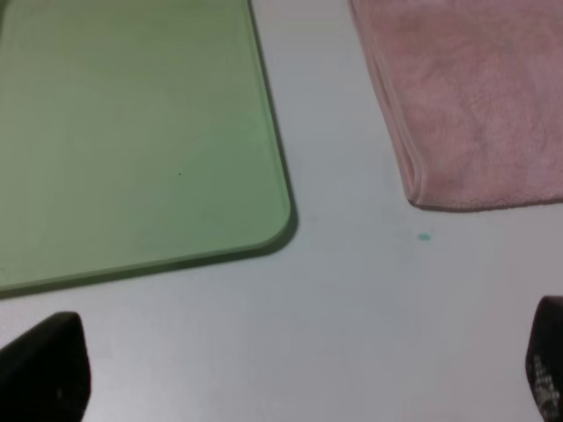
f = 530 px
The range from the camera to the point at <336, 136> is 46.3 cm.
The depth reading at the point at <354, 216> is 41.8 cm.
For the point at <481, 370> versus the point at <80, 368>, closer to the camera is the point at <80, 368>.
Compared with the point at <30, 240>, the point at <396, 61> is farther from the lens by 9.2 cm.
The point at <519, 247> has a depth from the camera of 39.8 cm.
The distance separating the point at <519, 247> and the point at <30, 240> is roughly 37.0 cm.
